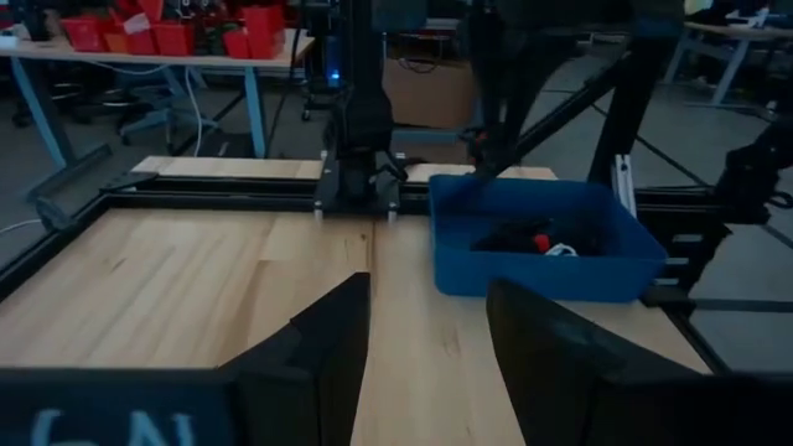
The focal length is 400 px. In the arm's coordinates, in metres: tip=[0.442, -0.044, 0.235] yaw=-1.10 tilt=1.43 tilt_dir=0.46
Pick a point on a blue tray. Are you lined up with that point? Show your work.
Blue tray: pixel (461, 268)
Where the gripper would land if it went straight down: below the image
Error right in the image ≈ 0.065 m
Error up in the image ≈ 0.275 m
Image right, in the arm's axes = (cos(yaw), sin(yaw)) = (cos(-1.10), sin(-1.10)) = (0.454, -0.891)
Image up, in the arm's axes = (-sin(yaw), cos(yaw)) = (0.891, 0.454)
Move = error right · image right + error up · image up = 0.065 · (0.454, -0.891) + 0.275 · (0.891, 0.454) = (0.275, 0.067) m
New position = tip + move = (0.442, -0.044) + (0.275, 0.067) = (0.717, 0.023) m
Length of the move = √(0.275² + 0.067²) = 0.283 m
Lined up (within 0.02 m)? 0.283 ≥ 0.02, so no
